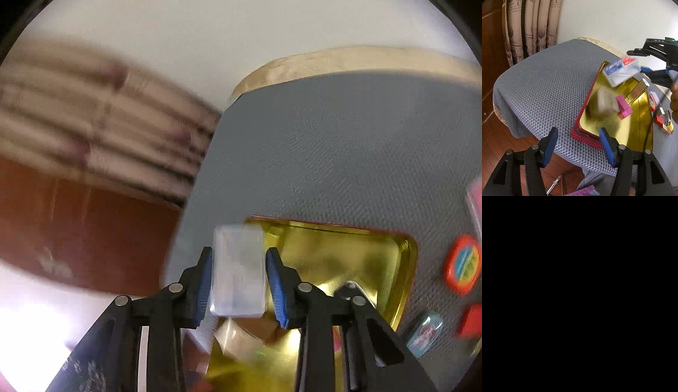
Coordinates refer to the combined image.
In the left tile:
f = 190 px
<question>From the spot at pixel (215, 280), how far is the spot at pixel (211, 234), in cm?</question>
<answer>20.7 centimeters</answer>
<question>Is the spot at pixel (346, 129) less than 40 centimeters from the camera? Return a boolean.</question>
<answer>true</answer>
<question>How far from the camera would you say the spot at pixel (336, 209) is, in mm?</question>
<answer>174 millimeters</answer>
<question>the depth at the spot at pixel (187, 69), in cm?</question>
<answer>42.3 centimeters</answer>
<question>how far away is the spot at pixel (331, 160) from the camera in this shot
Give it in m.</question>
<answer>0.190 meters</answer>
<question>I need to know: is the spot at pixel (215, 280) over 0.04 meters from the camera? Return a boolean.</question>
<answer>true</answer>
